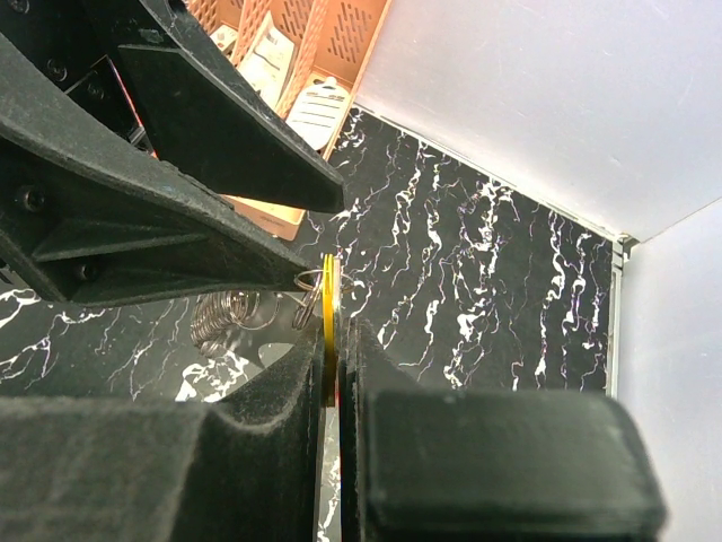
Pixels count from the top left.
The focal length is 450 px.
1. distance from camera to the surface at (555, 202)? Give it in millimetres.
781 mm.
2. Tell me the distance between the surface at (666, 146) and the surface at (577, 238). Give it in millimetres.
187 mm.
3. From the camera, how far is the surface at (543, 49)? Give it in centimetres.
60.7 cm.
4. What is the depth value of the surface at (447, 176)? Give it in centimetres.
72.9 cm.
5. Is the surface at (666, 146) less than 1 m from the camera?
Yes.
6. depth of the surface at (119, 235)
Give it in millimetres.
129 mm.
